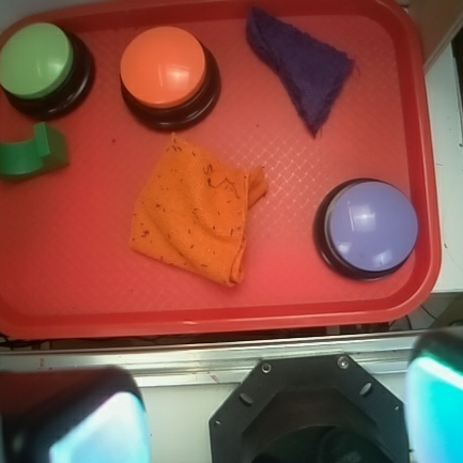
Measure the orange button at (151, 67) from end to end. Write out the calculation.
Actual span ≈ 6.8 cm
Endpoints: (121, 67), (205, 67)
Apparent span = 205 - 121 = 84 px
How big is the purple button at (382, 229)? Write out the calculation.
Actual span ≈ 7.6 cm
Endpoints: (326, 211), (415, 241)
Apparent span = sqrt((415 - 326)^2 + (241 - 211)^2) = 94 px
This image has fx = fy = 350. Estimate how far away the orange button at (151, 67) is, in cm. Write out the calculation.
Depth = focal length * actual span / apparent span = 350 * 6.8 / 84 = 28.3 cm
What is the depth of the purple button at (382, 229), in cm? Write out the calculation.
Depth = focal length * actual span / apparent span = 350 * 7.6 / 94 = 28.3 cm
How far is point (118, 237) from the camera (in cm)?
29.4
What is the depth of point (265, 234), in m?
0.30
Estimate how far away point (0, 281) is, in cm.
28.8
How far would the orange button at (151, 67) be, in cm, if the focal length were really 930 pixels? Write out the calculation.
Depth = focal length * actual span / apparent span = 930 * 6.8 / 84 = 75.3 cm
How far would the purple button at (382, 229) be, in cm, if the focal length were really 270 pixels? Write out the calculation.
Depth = focal length * actual span / apparent span = 270 * 7.6 / 94 = 21.8 cm
